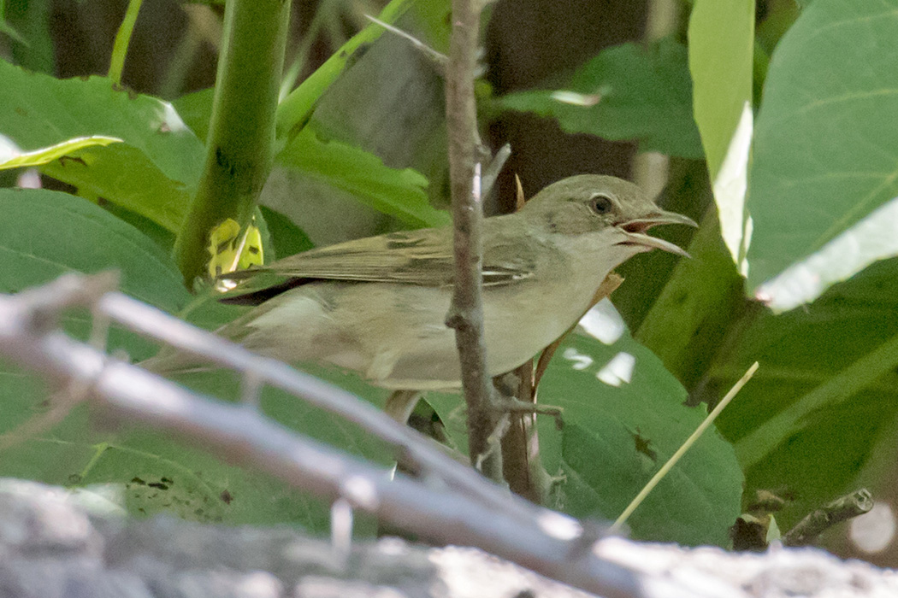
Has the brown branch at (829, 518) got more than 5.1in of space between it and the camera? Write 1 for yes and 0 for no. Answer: 1
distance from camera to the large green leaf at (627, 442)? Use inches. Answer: 12.8in.
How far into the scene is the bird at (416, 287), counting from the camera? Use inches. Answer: 13.2in.
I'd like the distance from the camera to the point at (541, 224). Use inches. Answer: 14.3in.
